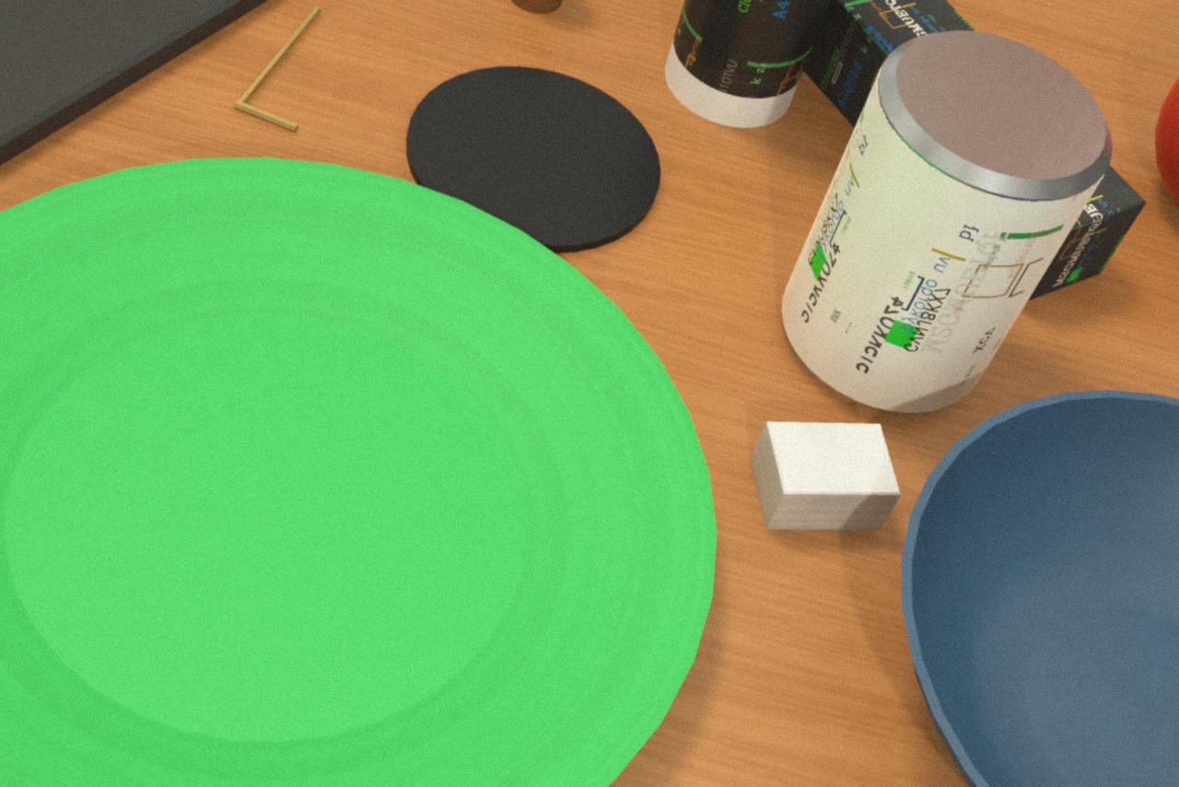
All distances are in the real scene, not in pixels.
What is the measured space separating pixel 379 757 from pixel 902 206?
0.220m

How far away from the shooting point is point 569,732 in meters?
0.422

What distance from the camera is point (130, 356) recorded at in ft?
1.593

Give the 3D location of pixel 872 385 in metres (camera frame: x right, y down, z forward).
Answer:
(0.094, -0.003, 0.525)

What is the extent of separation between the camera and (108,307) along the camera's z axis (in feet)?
1.608

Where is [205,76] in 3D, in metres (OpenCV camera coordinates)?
(-0.139, -0.115, 0.575)

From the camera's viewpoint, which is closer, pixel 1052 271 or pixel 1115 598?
pixel 1115 598

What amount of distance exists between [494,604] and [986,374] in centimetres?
20.8

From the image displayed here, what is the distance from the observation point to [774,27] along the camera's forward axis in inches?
22.79

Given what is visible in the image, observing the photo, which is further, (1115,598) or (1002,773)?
(1115,598)

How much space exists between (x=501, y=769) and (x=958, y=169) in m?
0.212

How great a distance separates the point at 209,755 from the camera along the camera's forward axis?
409mm

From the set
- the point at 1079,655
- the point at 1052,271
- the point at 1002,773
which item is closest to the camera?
the point at 1002,773

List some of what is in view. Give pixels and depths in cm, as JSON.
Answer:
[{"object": "can", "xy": [942, 218], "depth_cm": 46.7}, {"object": "block", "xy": [823, 476], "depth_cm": 48.8}]

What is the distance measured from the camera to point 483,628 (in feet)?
1.477

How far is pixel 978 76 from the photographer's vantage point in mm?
481

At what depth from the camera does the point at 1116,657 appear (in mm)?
488

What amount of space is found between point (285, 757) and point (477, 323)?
160mm
